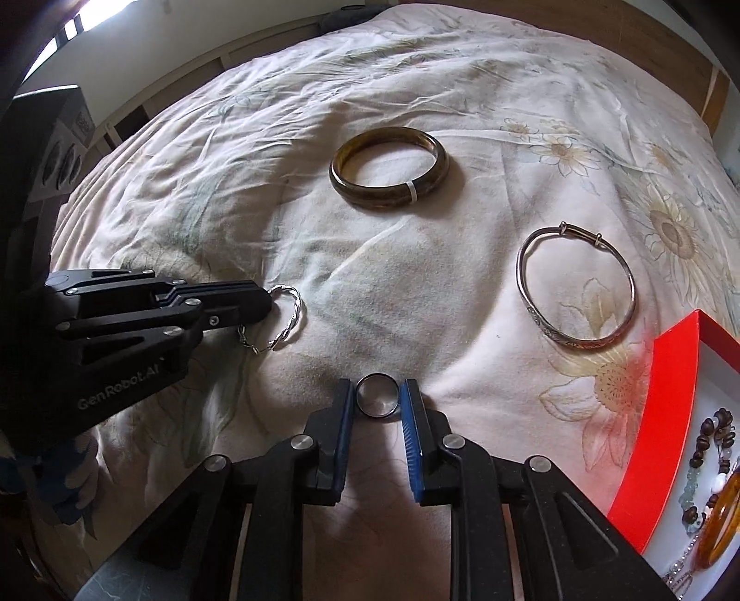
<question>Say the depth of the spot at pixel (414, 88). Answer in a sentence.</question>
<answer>The distance between the lens and the spot at pixel (414, 88) is 19.1cm.</answer>
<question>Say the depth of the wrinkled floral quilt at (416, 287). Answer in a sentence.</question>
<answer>The distance between the lens and the wrinkled floral quilt at (416, 287) is 12.8cm.</answer>
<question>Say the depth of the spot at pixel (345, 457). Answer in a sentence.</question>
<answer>The distance between the lens and the spot at pixel (345, 457) is 7.8cm.</answer>
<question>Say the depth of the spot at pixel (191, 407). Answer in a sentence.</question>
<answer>The distance between the lens and the spot at pixel (191, 407) is 11.4cm.</answer>
